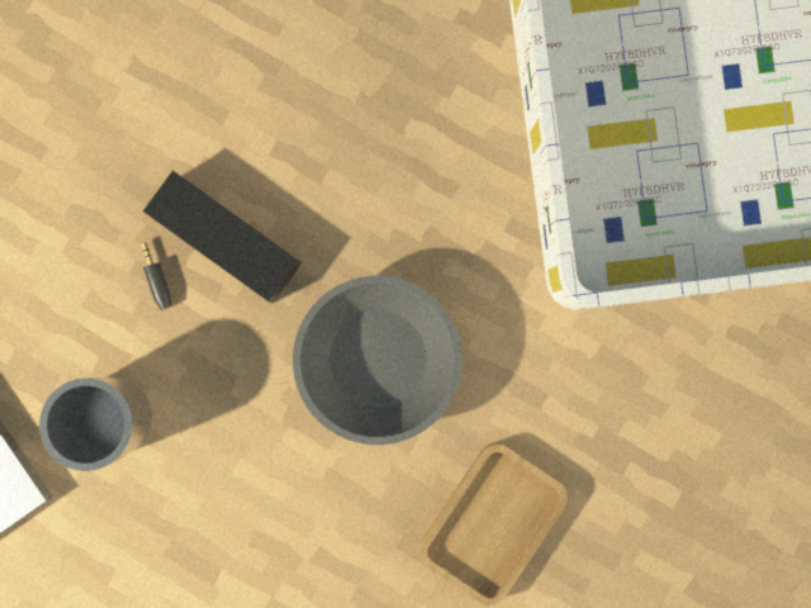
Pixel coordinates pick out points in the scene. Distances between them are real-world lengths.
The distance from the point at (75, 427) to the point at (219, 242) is 5.3 inches.
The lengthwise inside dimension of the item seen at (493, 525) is 2.9 inches.
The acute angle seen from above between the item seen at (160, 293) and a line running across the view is 71 degrees.
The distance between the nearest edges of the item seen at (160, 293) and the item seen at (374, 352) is 3.1 inches.
